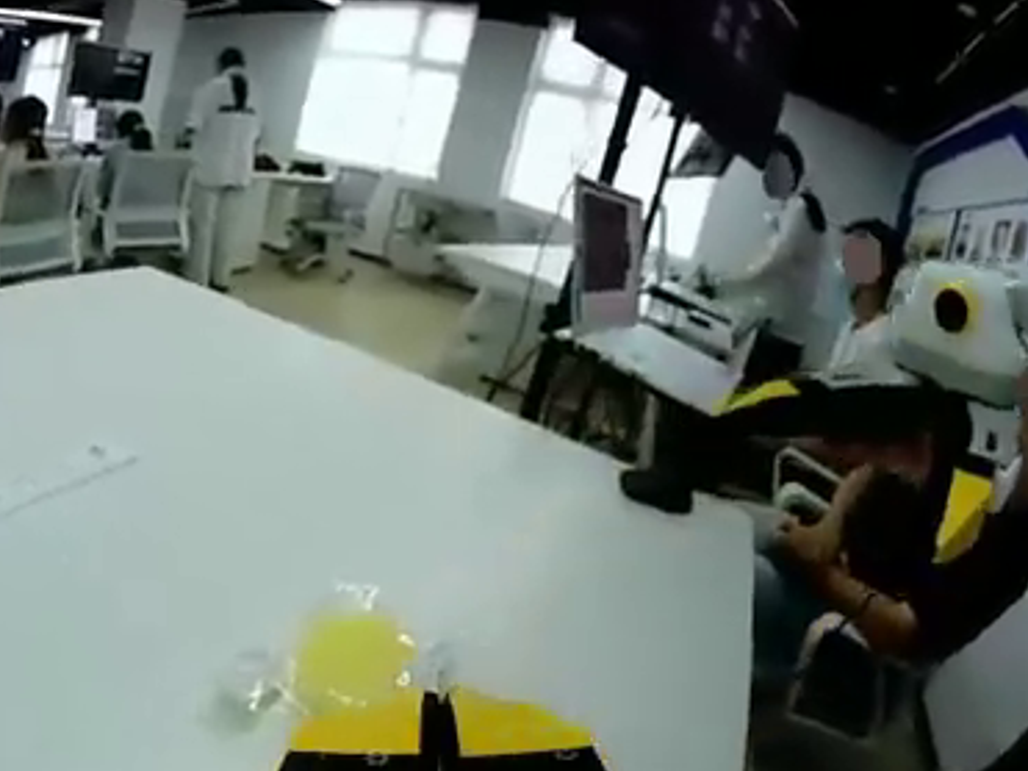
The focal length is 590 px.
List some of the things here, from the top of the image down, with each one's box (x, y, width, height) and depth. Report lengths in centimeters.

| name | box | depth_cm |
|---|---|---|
| computer monitor | [69, 42, 81, 61] | 260.2 |
| white office chair | [100, 153, 91, 108] | 267.1 |
| white office chair | [333, 166, 49, 78] | 474.3 |
| white desk | [260, 172, 78, 80] | 446.8 |
| computer monitor | [571, 177, 72, 156] | 90.7 |
| white desk | [562, 322, 178, 94] | 89.1 |

